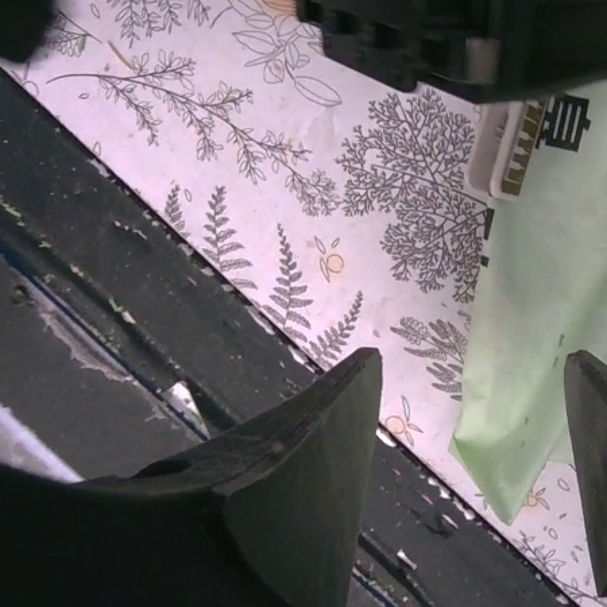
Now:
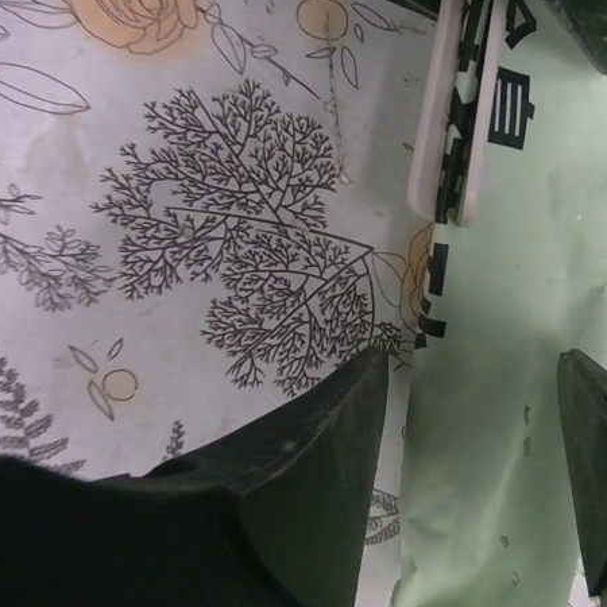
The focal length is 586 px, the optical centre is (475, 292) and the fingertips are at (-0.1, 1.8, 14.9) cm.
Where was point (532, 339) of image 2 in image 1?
[567, 287]
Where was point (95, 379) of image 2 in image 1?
[323, 257]
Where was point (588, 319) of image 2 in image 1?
out of view
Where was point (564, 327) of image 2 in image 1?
[593, 282]
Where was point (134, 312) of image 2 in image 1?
[347, 223]
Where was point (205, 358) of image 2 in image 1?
[380, 258]
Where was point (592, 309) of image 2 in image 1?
out of view
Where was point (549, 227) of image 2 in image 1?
[599, 208]
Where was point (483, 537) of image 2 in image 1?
[513, 413]
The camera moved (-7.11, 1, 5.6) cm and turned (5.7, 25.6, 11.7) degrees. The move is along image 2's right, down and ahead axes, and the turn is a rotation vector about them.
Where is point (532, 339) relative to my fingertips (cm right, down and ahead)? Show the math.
In image 1: (567, 287)
Lens distortion: small
With the camera's turn undone = (567, 287) rotated by (-5.7, -25.6, -11.7) degrees = (304, 355)
Disparity in x = 304 - 532 = -228 px
Pixels from centre = 304 - 475 = -171 px
Depth = (focal length × move right - pixels from centre × move ahead) / disparity = (586 × (-7.11) - (-171) × 5.6) / (-228) = (-4166.46 - (-957.6)) / (-228) = -3208.86 / (-228) = 14.1 cm
Right of the camera = (x - centre x) × depth / focal length = (532 - 475) × 14.1 / 586 = 1.4 cm
Down from the camera = (y - centre y) × depth / focal length = (339 - 292) × 14.1 / 586 = 1.1 cm
From the fingertips = (right, down, depth) - fingertips = (1.4, 1.1, 14.1) - (-0.1, 1.8, 14.9) = (1.5, -0.7, -0.8) cm
Between the fingers? maybe
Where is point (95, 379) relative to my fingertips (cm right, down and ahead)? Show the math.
In image 1: (323, 257)
Lens distortion: small
With the camera's turn undone = (323, 257) rotated by (-5.7, -25.6, -11.7) degrees = (-17, 387)
Disparity in x = -17 - 95 = -112 px
Pixels from centre = -17 - 475 = -492 px
Depth = (focal length × move right - pixels from centre × move ahead) / disparity = (586 × (-7.11) - (-492) × 5.6) / (-112) = (-4166.46 - (-2755.2)) / (-112) = -1411.26 / (-112) = 12.6 cm
Right of the camera = (x - centre x) × depth / focal length = (95 - 475) × 12.6 / 586 = -8.2 cm
Down from the camera = (y - centre y) × depth / focal length = (379 - 292) × 12.6 / 586 = 1.9 cm
From the fingertips = (right, down, depth) - fingertips = (-8.2, 1.9, 12.6) - (-0.1, 1.8, 14.9) = (-8.1, 0.1, -2.3) cm
Between the fingers? no
